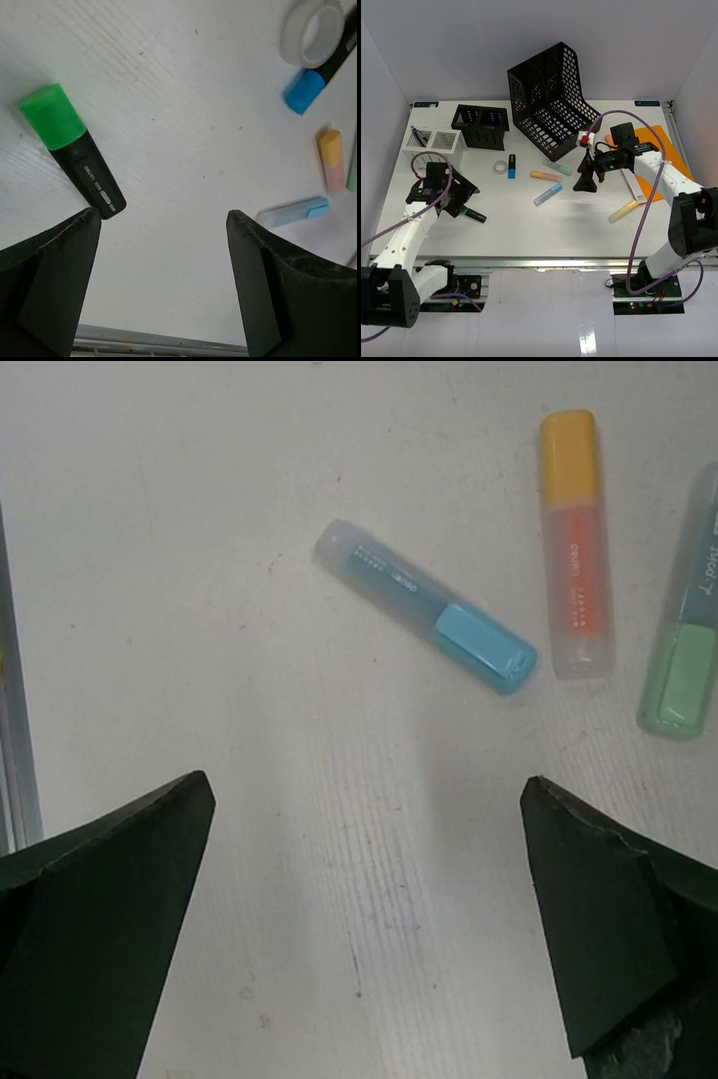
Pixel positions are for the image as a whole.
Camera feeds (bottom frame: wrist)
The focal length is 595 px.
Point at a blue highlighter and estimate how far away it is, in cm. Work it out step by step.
Pixel: (425, 625)
Opposite edges: (322, 534), (528, 679)
Size in the image = sqrt((528 - 322)^2 + (679 - 534)^2) = 252 px
Physical size ≈ 12.0 cm
Depth = focal length * physical size / size in the image = 595 * 12.0 / 252 = 28.3 cm
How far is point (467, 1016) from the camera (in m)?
0.26
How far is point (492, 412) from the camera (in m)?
0.28
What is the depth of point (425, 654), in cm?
27.8
